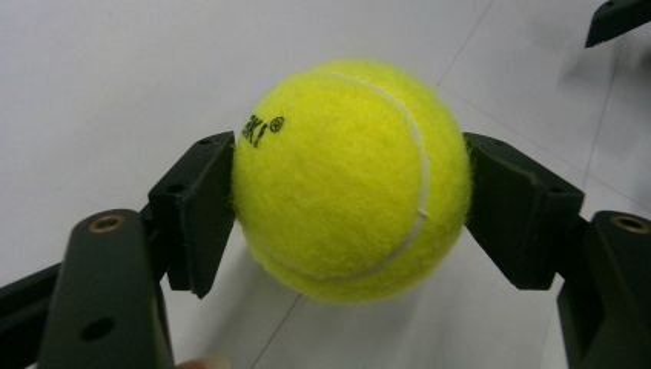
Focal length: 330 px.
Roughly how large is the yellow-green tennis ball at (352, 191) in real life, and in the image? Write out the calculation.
Actual size ≈ 5.5 cm
Edges: (352, 62), (352, 302)
Size in pixels = 302 - 62 = 240 px
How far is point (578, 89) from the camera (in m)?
0.208
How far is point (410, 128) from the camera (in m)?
0.065
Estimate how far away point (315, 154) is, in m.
0.063
